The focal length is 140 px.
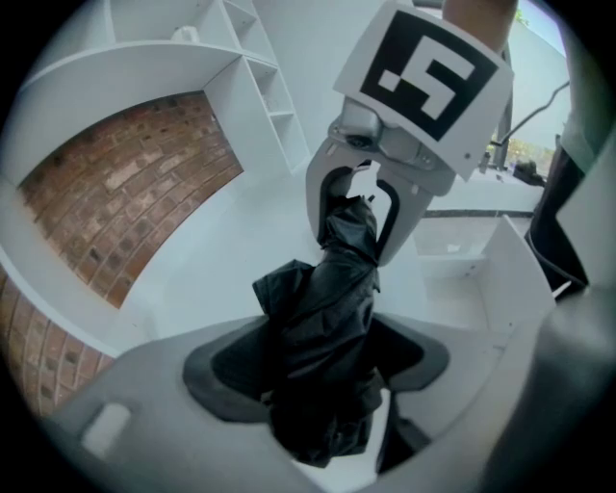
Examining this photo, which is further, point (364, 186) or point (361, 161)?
point (364, 186)

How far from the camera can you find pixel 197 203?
0.474m

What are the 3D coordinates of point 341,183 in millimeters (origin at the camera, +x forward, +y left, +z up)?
(152, -30, 69)

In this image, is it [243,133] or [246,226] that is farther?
[243,133]

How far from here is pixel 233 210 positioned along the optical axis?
0.477 metres

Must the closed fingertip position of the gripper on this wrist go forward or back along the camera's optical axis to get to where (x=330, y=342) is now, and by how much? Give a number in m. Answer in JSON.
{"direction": "back", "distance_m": 0.024}

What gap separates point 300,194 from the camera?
432 mm

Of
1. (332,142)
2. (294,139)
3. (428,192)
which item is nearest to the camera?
(428,192)

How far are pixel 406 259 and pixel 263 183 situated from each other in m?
0.613

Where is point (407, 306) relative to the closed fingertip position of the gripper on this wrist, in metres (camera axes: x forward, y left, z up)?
(0.034, -0.101, -0.018)

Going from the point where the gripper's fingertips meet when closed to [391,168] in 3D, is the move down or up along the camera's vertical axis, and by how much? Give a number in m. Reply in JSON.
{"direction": "up", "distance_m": 0.113}

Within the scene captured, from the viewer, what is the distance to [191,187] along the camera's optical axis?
44.2 centimetres

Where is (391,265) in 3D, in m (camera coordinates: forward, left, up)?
(0.187, -0.107, -0.028)

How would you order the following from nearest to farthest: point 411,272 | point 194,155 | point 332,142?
1. point 332,142
2. point 411,272
3. point 194,155

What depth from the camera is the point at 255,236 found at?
0.332 m

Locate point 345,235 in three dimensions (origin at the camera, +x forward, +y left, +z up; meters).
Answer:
(0.133, -0.029, 0.009)

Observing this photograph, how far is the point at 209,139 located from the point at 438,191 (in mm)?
811

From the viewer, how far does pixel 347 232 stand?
134 mm

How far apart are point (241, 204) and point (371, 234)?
0.503 metres

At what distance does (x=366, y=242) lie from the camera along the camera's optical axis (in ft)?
0.439

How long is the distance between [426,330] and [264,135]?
665 mm

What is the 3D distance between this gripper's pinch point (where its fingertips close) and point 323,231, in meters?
0.091

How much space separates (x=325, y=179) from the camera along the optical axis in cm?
13.4

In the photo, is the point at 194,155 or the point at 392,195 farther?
the point at 194,155

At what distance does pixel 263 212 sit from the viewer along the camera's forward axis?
16.25 inches

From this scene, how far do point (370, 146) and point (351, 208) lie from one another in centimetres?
6.7

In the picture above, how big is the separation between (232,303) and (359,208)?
0.775ft
